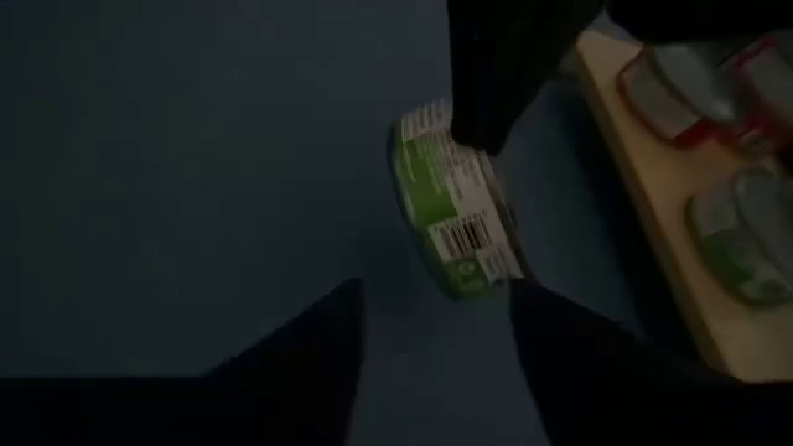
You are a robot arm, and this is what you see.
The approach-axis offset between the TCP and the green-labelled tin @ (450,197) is 2.7 centimeters.
